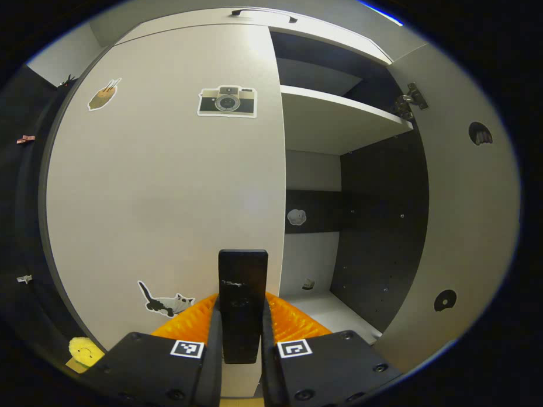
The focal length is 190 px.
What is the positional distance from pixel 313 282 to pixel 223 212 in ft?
1.51

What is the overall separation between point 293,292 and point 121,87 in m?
0.61

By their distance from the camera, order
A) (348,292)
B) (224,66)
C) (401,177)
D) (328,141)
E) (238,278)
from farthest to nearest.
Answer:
(348,292) > (328,141) > (401,177) > (224,66) > (238,278)

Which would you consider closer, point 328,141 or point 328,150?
point 328,141

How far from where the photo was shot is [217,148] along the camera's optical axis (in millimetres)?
135

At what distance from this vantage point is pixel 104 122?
110mm

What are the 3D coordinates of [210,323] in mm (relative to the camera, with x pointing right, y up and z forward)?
(-32, -79, 84)

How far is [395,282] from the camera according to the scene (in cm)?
26.2

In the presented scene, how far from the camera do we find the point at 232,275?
0.11 m

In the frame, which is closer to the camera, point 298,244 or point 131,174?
point 131,174

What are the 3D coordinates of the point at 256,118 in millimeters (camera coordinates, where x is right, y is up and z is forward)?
(-10, 79, 141)

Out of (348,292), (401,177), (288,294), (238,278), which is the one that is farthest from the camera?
(288,294)

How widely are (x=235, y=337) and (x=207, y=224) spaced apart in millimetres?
104

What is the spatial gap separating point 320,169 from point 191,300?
431 mm

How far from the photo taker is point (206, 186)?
134 mm

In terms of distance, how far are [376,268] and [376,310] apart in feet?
0.35

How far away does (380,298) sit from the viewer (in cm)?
29.1

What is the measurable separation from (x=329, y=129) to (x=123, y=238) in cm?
34.0

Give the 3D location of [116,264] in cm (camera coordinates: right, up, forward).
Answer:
(-13.4, -6.2, 11.7)

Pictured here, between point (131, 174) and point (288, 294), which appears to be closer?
point (131, 174)

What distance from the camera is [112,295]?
0.12 meters

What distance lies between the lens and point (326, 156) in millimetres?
467

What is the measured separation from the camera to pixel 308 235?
18.58 inches
